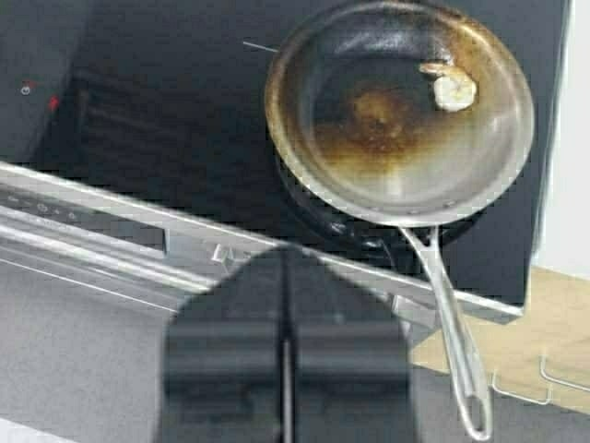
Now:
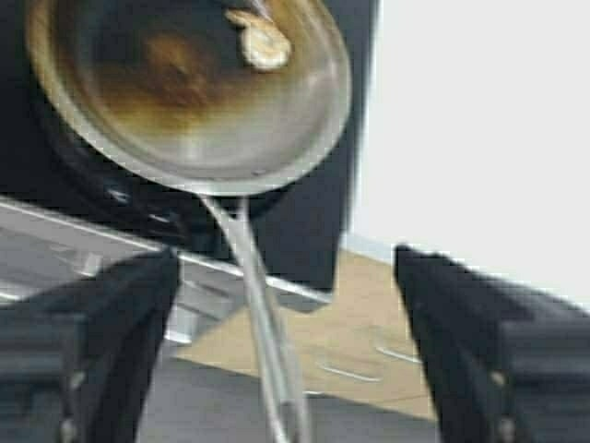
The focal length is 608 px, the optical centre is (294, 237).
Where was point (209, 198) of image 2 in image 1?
[406, 229]
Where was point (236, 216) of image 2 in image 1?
[429, 243]
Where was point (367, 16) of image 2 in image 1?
[554, 47]
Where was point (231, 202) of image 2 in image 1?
[425, 232]
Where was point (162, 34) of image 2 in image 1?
[366, 93]
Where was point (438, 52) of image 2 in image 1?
out of view
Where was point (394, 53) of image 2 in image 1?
[584, 78]
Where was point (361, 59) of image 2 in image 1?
[548, 90]
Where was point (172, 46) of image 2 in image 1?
[374, 102]
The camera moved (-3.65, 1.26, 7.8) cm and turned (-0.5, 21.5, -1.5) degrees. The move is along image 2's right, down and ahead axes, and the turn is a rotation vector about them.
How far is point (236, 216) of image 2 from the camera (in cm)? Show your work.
Same point in image 1: (429, 243)
Lens distortion: small
Corrected for the turn = (429, 243) rotated by (0.5, -21.5, 1.5) degrees = (198, 238)
Parallax in x = 198 − 236 = -38 px
Pixels from centre = 198 − 294 = -96 px
Depth = (focal length × move right − pixels from centre × move ahead) / parallax = (608 × (-3.65) − (-96) × 7.8) / (-38) = (-2219.2 − (-748.8)) / (-38) = -1470.4 / (-38) = 38.7 cm
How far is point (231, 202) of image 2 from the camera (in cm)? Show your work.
Same point in image 1: (425, 232)
Lens distortion: small
Corrected for the turn = (425, 232) rotated by (0.5, -21.5, 1.5) degrees = (194, 227)
Parallax in x = 194 − 231 = -37 px
Pixels from centre = 194 − 294 = -100 px
Depth = (focal length × move right − pixels from centre × move ahead) / parallax = (608 × (-3.65) − (-100) × 7.8) / (-37) = (-2219.2 − (-780)) / (-37) = -1439.2 / (-37) = 38.9 cm
